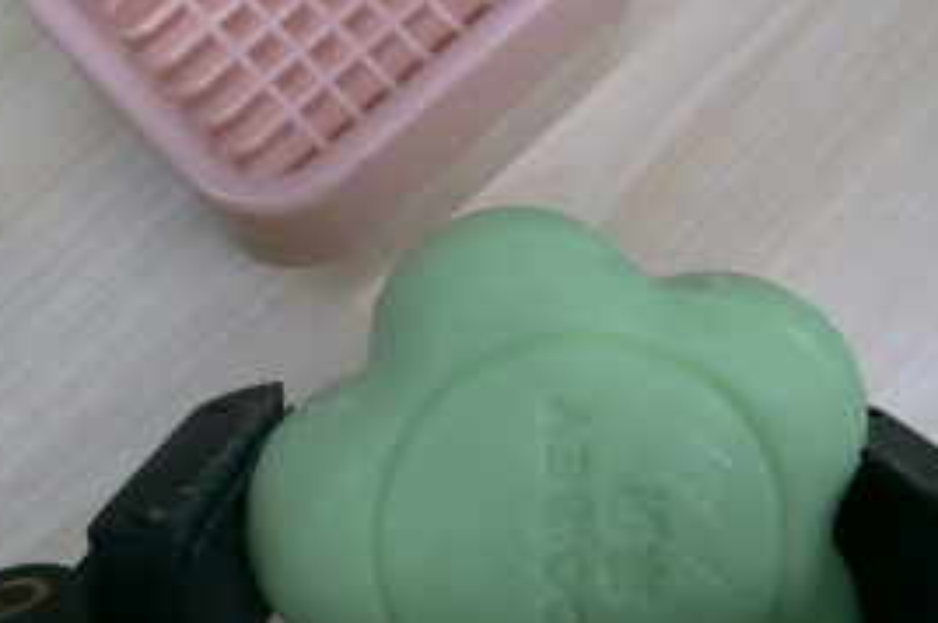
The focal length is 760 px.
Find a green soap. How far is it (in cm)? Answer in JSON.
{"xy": [544, 502], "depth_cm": 7.0}
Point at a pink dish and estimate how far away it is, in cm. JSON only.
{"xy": [309, 82], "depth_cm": 16.4}
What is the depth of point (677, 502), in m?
0.070
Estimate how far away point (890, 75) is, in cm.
18.4
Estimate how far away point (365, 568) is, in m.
0.072
